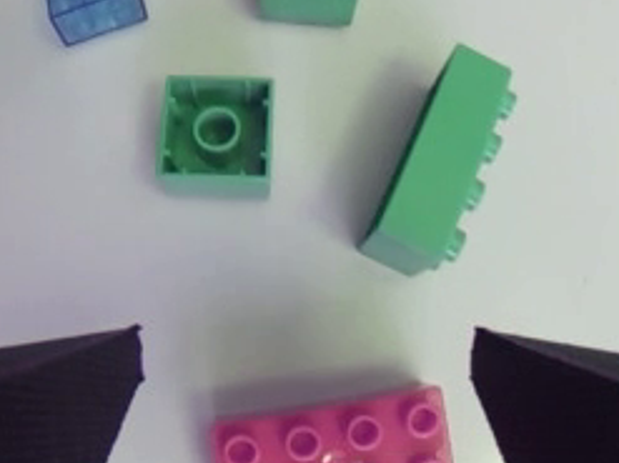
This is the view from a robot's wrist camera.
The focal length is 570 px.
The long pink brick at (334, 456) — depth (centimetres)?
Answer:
14
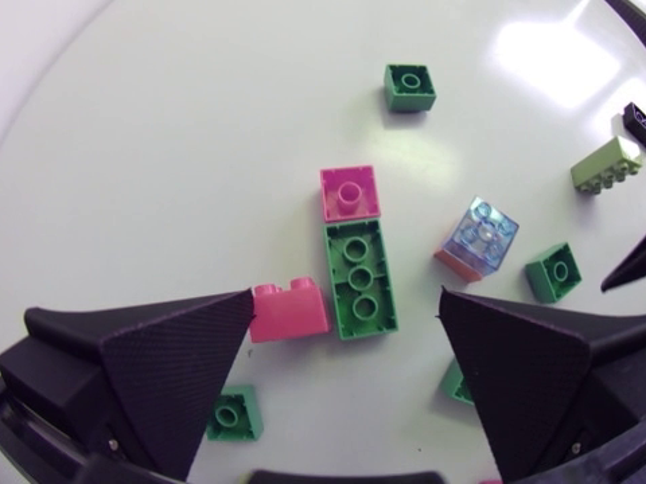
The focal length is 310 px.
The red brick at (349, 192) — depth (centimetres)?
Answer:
17
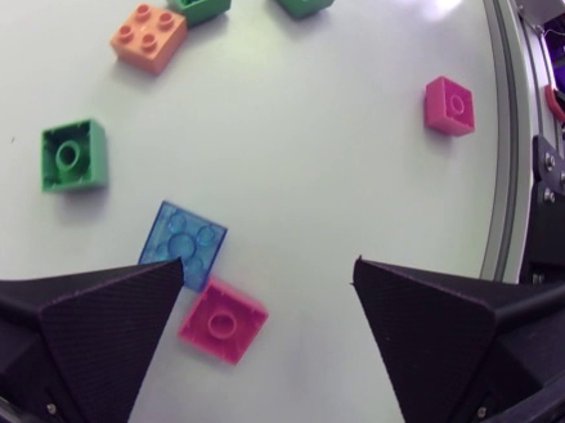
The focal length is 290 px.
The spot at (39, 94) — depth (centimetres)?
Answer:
12
